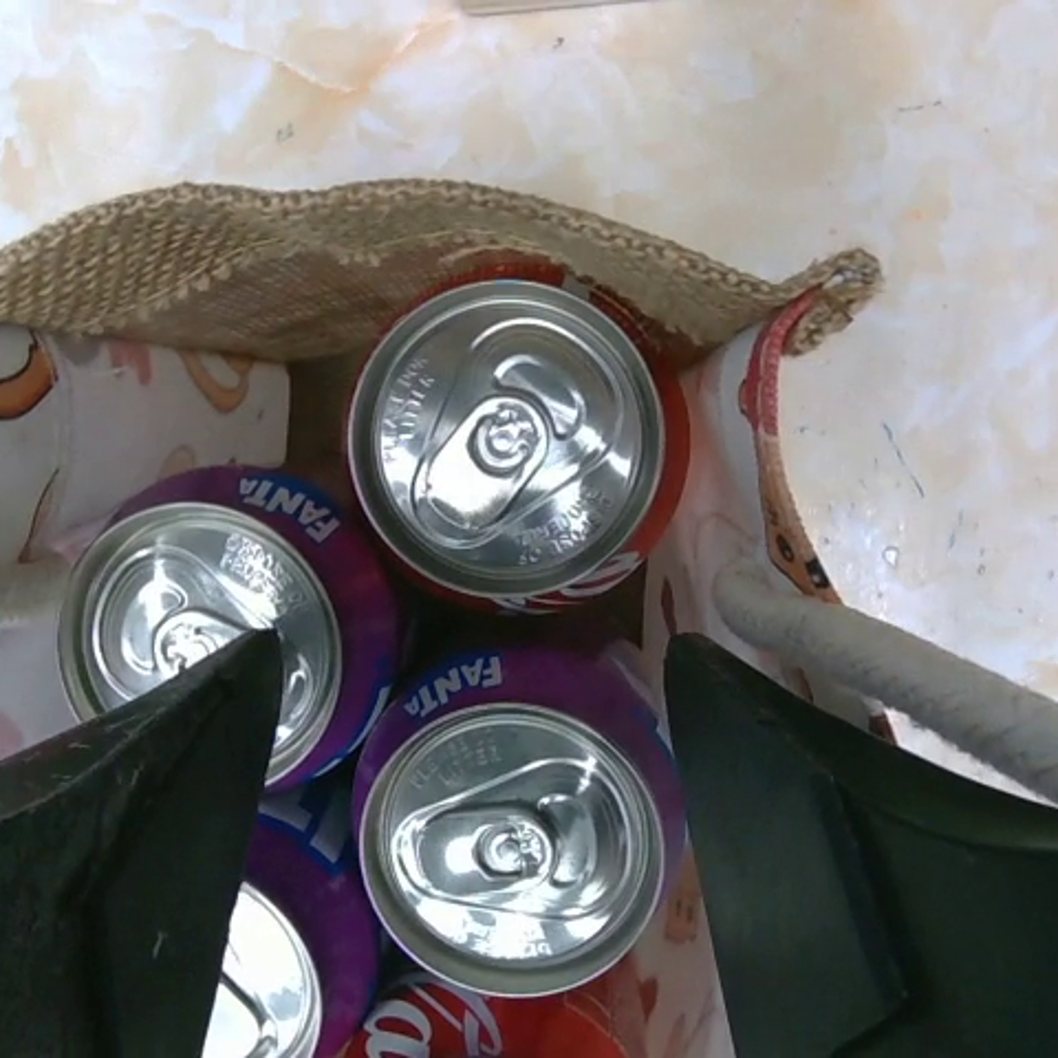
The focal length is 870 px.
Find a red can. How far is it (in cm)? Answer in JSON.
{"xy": [424, 1015], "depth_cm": 16.6}
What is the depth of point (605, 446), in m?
0.144
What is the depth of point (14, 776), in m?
0.086
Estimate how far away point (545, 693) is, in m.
0.153
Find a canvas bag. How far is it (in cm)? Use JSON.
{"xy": [175, 329], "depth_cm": 15.8}
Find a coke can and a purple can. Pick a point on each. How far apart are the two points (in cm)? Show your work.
Coke can: pixel (519, 435), depth ≈ 14.5 cm
Purple can: pixel (219, 552), depth ≈ 15.1 cm
Difference across the image ≈ 5.6 cm
Depth difference = 15.1 - 14.5 = 0.6 cm
Distance = √(difference across the image² + depth difference²) = √(5.6² + 0.6²) = 5.6 cm
